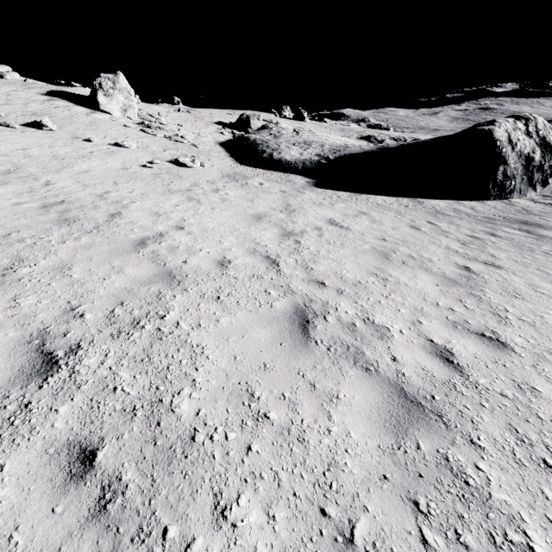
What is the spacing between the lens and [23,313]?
3.73 metres

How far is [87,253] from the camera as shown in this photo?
17.9 ft

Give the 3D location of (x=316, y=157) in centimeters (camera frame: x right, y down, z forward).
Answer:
(298, -863, 2008)

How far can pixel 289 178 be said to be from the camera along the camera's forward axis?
58.9 ft

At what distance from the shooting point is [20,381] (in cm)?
281

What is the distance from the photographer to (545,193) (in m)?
20.0

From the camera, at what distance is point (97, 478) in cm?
212

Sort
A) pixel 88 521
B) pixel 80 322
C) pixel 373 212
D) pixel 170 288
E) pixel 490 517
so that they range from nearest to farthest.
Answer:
pixel 88 521, pixel 490 517, pixel 80 322, pixel 170 288, pixel 373 212

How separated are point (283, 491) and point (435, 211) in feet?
50.1

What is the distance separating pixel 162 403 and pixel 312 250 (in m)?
5.05

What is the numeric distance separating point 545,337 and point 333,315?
11.0 feet

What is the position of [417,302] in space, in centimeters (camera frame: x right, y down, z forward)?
(258, 48, 503)

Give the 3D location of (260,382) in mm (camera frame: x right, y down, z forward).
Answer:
(-175, 1171, 3035)

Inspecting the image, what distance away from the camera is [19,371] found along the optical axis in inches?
115

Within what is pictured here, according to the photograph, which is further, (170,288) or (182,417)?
(170,288)

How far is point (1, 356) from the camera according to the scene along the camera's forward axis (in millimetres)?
3072

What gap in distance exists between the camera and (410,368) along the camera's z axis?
3445 mm

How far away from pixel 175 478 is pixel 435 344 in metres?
3.59

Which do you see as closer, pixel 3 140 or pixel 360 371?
pixel 360 371

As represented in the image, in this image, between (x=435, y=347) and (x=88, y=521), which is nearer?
(x=88, y=521)

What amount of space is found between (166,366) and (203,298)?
1451mm

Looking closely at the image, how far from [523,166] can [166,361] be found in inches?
980

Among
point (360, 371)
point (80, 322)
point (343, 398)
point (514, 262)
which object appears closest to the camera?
point (343, 398)
